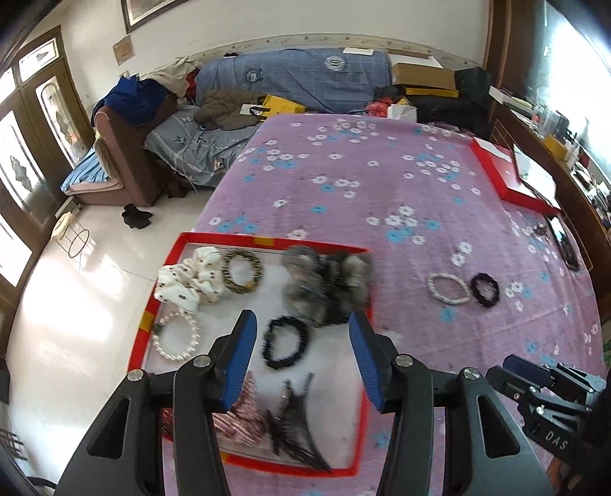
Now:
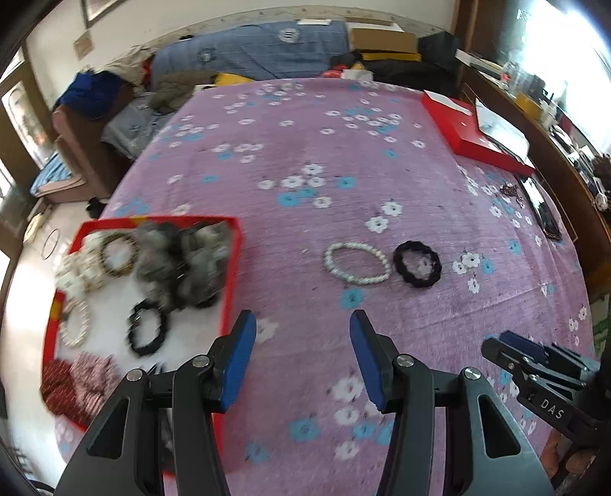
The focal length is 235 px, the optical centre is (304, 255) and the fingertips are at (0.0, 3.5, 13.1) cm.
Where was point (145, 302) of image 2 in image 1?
[284, 318]
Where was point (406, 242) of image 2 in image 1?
[478, 274]
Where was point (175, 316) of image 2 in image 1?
[313, 331]
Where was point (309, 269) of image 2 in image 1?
[418, 293]
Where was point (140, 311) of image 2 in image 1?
[274, 327]
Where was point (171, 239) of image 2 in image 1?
[319, 263]
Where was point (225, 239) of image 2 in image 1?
[369, 267]
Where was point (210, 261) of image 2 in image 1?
[364, 285]
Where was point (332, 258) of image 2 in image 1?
[433, 285]
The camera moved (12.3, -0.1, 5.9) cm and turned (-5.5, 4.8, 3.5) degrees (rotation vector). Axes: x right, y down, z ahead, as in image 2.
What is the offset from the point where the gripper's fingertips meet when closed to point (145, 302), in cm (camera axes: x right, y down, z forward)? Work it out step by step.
In image 1: (284, 318)
Lens distortion: too large to triangulate
Depth ≈ 19.9 cm
Right of the camera ≈ -16.4 cm
Down from the camera ≈ 4.9 cm
Offset = (right, down, depth) - fingertips = (-16.4, 4.9, 19.9) - (0.0, 3.5, 13.1) = (-16.4, 1.4, 6.8) cm
Between the fingers? no
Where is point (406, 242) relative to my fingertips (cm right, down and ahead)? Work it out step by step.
In image 1: (478, 274)
Lens distortion: too large to triangulate
Depth ≈ 24.1 cm
Right of the camera ≈ 11.3 cm
Down from the camera ≈ -1.4 cm
Offset = (right, down, depth) - fingertips = (11.3, -1.4, 24.1) - (0.0, 3.5, 13.1) = (11.3, -4.9, 11.0) cm
Between the fingers? no
